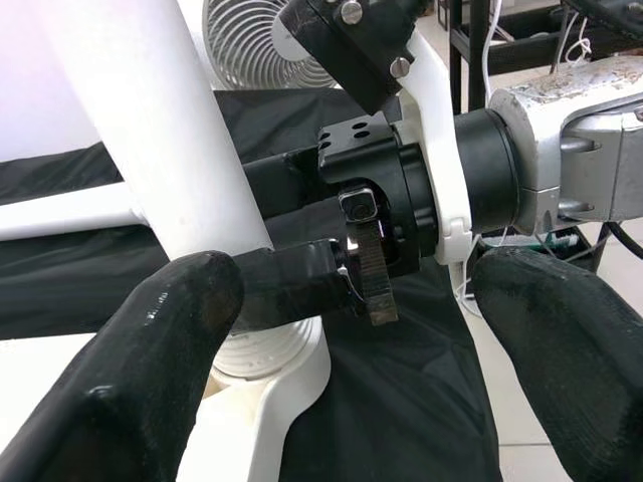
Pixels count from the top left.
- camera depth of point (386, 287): 12 cm.
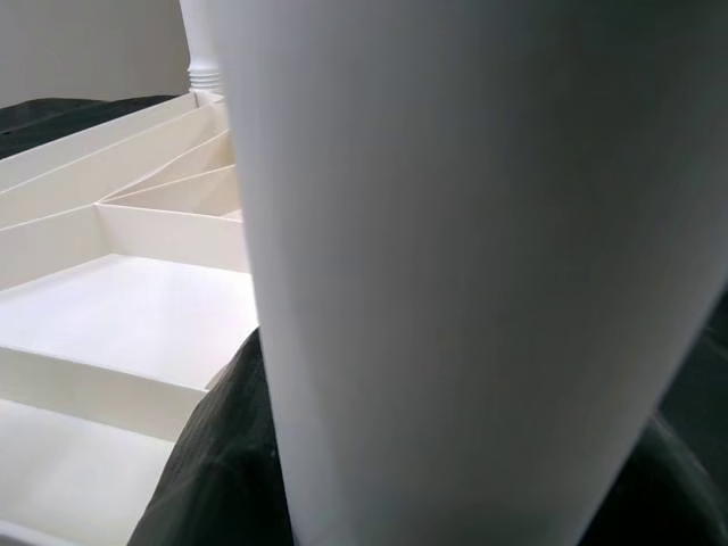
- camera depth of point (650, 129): 4 cm.
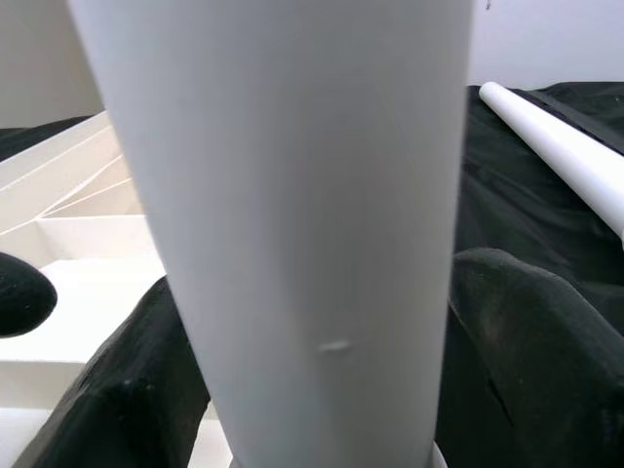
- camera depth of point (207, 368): 6 cm.
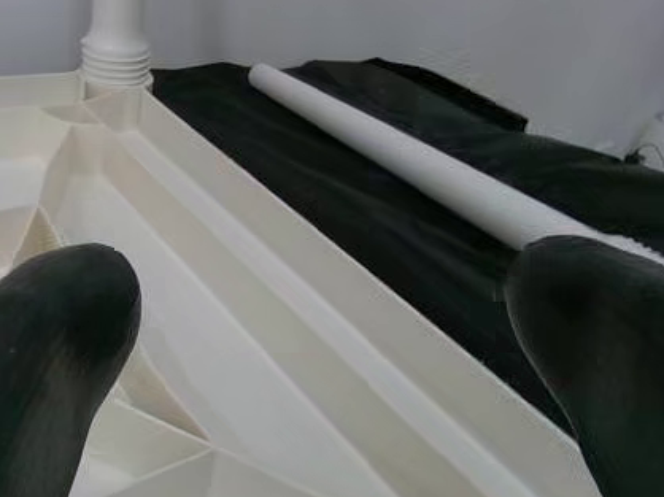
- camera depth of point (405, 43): 75 cm.
